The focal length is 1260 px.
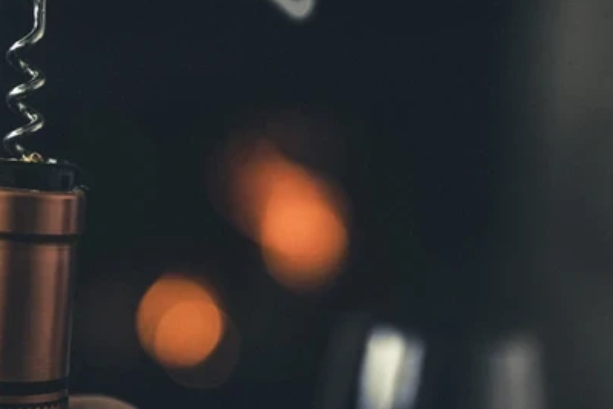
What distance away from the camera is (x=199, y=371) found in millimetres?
1882

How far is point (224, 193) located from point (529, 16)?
51 centimetres

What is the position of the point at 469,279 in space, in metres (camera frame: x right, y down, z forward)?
(0.24, 0.11, 1.82)

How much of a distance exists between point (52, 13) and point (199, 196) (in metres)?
0.35

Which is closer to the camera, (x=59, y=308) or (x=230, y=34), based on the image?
(x=59, y=308)

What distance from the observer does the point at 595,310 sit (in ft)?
5.98

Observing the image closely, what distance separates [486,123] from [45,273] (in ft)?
5.06

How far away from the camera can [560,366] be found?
1834mm

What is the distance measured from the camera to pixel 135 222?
6.12ft

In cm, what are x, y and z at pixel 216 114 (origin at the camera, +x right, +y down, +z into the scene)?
(-13, -13, 184)

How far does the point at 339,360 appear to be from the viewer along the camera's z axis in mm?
680

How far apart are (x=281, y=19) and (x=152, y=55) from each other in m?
0.19

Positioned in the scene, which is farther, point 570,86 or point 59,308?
point 570,86

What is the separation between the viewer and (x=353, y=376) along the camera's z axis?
655 mm

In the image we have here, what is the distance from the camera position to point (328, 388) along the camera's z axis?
68cm

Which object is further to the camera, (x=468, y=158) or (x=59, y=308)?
(x=468, y=158)

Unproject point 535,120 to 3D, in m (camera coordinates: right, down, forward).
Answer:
(0.33, -0.12, 1.79)

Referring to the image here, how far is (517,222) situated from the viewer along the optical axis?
5.94ft

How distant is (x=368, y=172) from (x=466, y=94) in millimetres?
182

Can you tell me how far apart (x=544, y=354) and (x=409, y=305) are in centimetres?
21

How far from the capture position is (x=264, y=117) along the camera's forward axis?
184 cm
